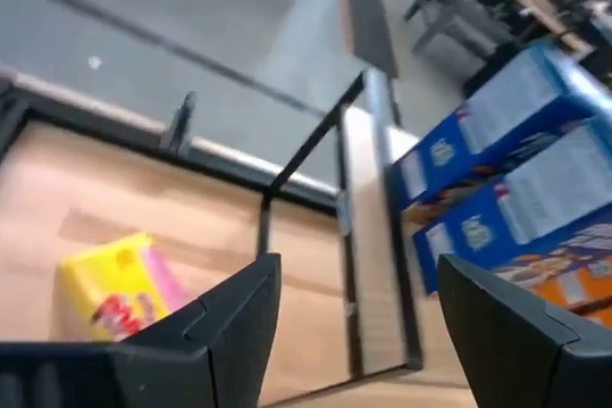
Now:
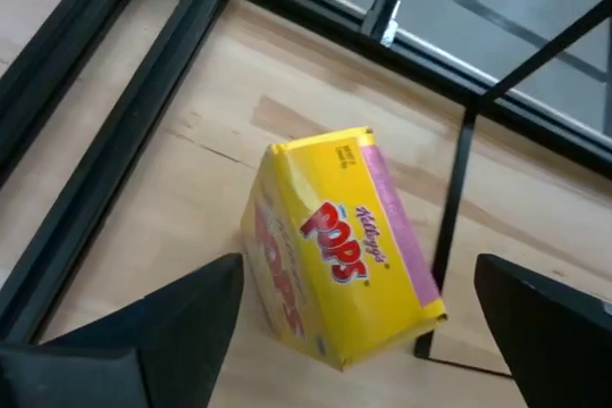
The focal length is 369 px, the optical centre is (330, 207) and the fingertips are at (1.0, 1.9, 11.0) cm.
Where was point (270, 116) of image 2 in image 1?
[79, 227]
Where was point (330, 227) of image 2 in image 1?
[115, 312]
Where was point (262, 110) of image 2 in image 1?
[70, 223]
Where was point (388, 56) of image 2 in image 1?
[187, 163]
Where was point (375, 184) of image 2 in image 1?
[150, 274]
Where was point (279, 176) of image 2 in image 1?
[69, 283]
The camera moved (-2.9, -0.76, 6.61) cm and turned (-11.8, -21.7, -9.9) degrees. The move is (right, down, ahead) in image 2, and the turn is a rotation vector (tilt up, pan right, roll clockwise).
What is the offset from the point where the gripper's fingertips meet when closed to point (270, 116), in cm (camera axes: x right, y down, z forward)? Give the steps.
In image 1: (79, 227)
Lens distortion: small, but the shift is too small to rely on once the turn is undone
Estimated depth ≈ 25.6 cm
Right of the camera = (x − centre x) × depth / focal length = (270 − 330) × 25.6 / 369 = -4.2 cm
Down from the camera = (y − centre y) × depth / focal length = (116 − 207) × 25.6 / 369 = -6.3 cm
Offset = (right, down, depth) − fingertips = (-4.2, -6.3, 25.6) − (1.0, 1.9, 11.0) = (-5.2, -8.2, 14.6) cm
If I closed now, would that point be between the fingertips? no
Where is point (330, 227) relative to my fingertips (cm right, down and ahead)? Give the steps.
In image 1: (115, 312)
Lens distortion: small
Without the rotation = (115, 312) rotated by (11.8, 21.7, 9.9) degrees = (271, 203)
Parallax in x = 271 − 330 = -59 px
Pixels from centre = 271 − 330 = -59 px
Depth = (focal length × move right − pixels from centre × move ahead) / parallax = (369 × (-2.9) − (-59) × 6.61) / (-59) = (-1070.1 − (-389.99)) / (-59) = -680.11 / (-59) = 11.5 cm
Right of the camera = (x − centre x) × depth / focal length = (330 − 330) × 11.5 / 369 = 0.0 cm
Down from the camera = (y − centre y) × depth / focal length = (227 − 207) × 11.5 / 369 = 0.6 cm
Offset = (right, down, depth) − fingertips = (0.0, 0.6, 11.5) − (1.0, 1.9, 11.0) = (-1.0, -1.3, 0.5) cm
If I closed now, would that point be between the fingertips? maybe
